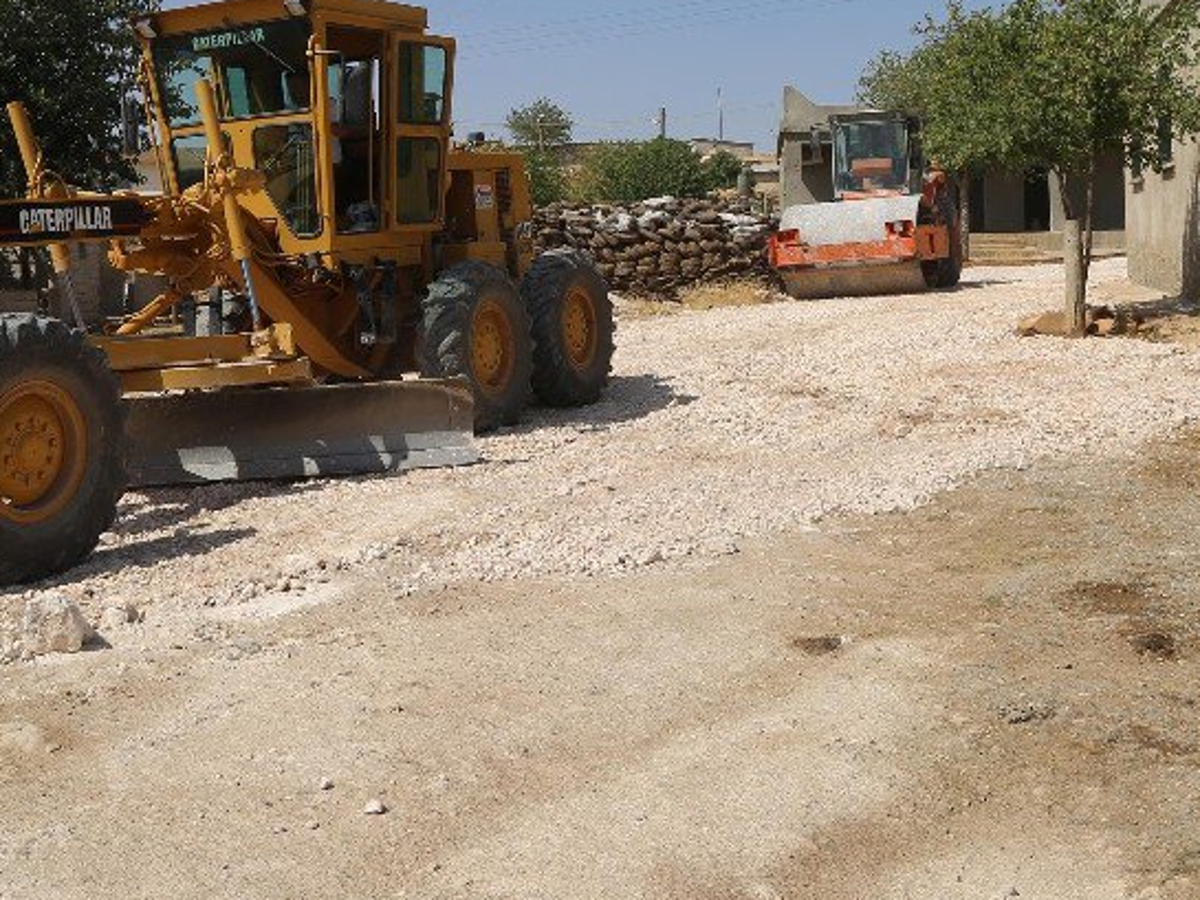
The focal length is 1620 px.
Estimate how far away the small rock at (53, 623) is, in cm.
578.9
